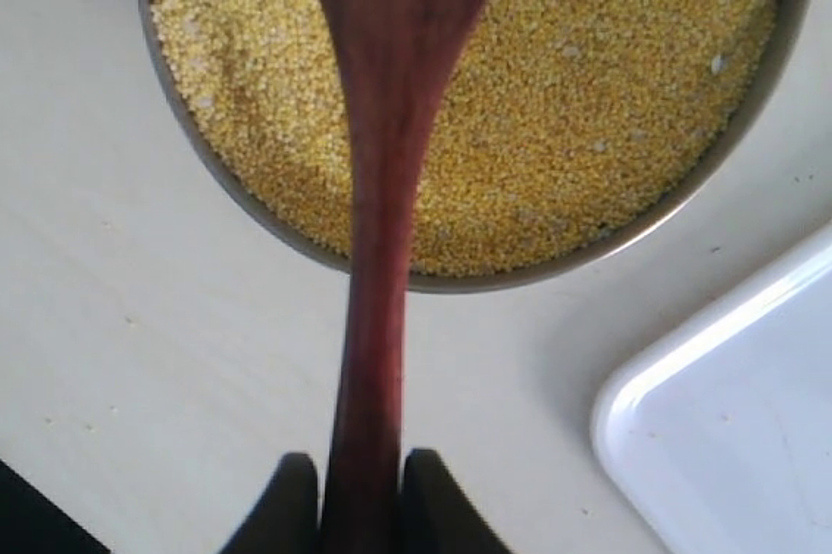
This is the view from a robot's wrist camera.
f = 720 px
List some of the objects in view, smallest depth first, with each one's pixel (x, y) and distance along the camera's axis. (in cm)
- metal bowl: [782, 40], 16.6 cm
- yellow grain: [560, 122], 18.5 cm

